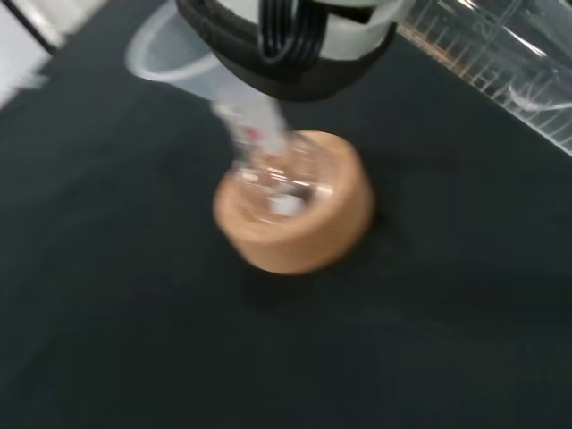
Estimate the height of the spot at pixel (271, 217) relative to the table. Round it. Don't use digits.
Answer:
Three centimetres
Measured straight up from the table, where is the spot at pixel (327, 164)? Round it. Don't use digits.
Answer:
Three centimetres
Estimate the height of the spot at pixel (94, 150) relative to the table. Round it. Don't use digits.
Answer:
Zero centimetres
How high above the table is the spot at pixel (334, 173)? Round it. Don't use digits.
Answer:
Three centimetres
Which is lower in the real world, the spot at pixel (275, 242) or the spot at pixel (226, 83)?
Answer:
The spot at pixel (275, 242)
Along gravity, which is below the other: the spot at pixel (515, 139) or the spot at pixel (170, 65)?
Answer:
The spot at pixel (515, 139)
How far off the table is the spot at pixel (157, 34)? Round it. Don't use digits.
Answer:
Thirteen centimetres
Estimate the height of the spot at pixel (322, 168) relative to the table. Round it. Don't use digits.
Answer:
Three centimetres
